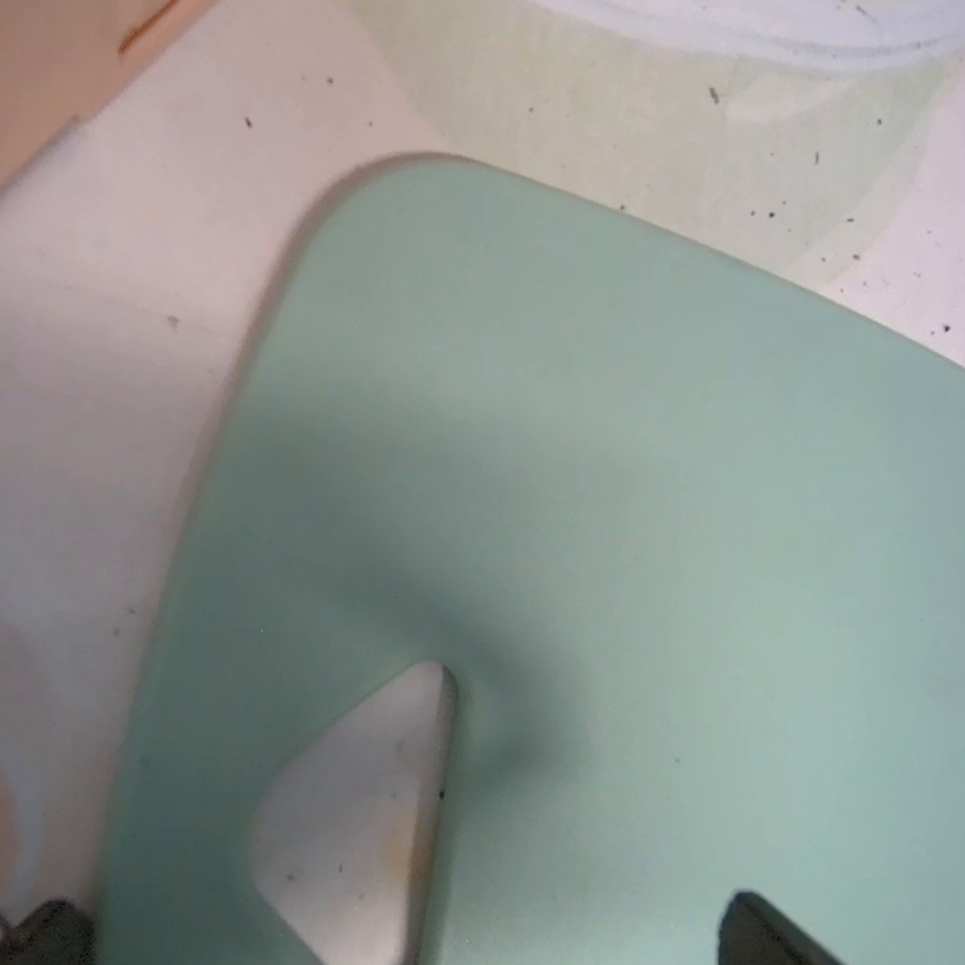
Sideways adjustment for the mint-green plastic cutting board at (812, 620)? right by 8.9cm
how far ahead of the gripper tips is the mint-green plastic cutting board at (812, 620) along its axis 5.6cm
